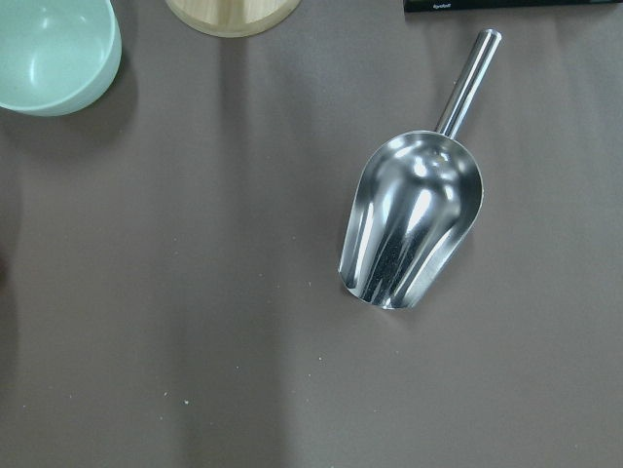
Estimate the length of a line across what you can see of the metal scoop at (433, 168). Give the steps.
Actual span: about 8.5 cm
Endpoints: (391, 139), (481, 201)
Apparent span = sqrt((481 - 391)^2 + (201 - 139)^2) = 109 px
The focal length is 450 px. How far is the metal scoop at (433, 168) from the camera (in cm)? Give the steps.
Depth = focal length * actual span / apparent span = 450 * 8.5 / 109 = 35.1 cm
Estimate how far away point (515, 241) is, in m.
0.387
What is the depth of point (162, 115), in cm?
41.6
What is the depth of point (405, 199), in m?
0.362
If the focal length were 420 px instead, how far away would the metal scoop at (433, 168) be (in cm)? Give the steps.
Depth = focal length * actual span / apparent span = 420 * 8.5 / 109 = 32.8 cm
